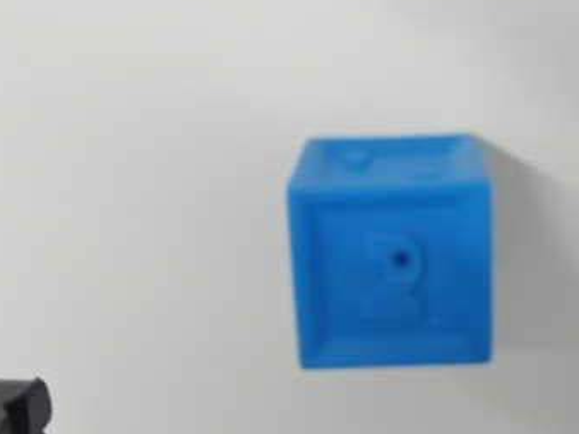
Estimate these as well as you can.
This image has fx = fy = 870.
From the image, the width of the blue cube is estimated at 5.2cm.
